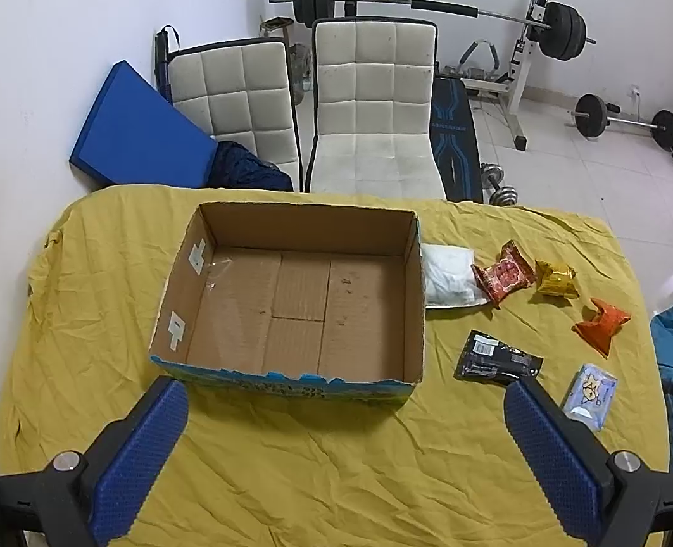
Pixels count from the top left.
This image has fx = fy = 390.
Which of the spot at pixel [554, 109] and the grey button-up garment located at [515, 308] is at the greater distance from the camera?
I can't answer that: there isn't a grey button-up garment in the photo.
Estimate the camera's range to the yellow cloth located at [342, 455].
I'd say 18.8 in.
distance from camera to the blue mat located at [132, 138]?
About 32.0 in.
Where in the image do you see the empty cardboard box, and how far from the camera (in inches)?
[240, 303], 23.7 in
